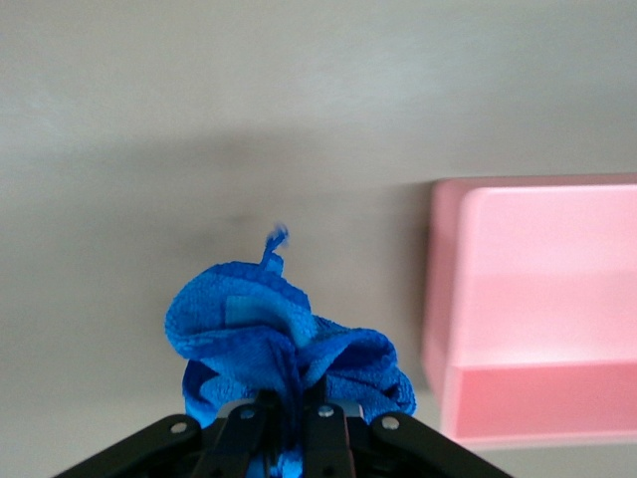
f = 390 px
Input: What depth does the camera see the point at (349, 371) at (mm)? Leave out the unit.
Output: 167
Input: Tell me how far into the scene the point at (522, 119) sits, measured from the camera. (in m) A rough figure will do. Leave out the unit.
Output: 0.35
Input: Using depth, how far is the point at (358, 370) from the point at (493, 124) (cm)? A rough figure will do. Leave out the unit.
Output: 29
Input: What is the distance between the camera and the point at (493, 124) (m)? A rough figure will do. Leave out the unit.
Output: 0.35
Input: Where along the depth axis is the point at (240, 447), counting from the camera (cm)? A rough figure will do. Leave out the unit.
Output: 9
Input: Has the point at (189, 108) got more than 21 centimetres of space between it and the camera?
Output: Yes.
